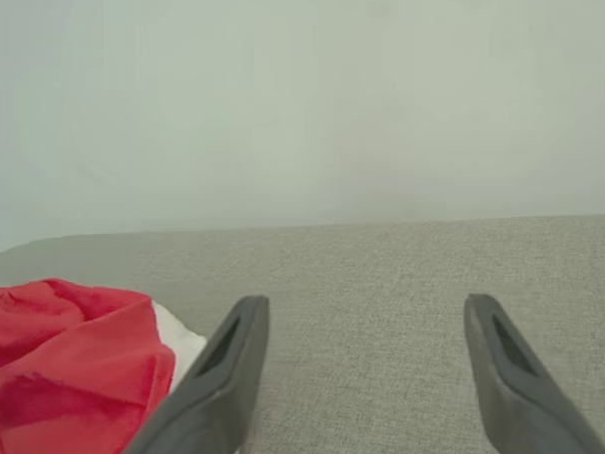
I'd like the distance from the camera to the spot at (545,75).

approx. 0.413 m

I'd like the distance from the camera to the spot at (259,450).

approx. 0.216 m

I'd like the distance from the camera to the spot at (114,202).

approx. 0.741 m

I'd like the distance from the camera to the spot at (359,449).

approx. 0.200 m

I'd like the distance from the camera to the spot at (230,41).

approx. 0.532 m

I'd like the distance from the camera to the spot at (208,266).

approx. 0.392 m

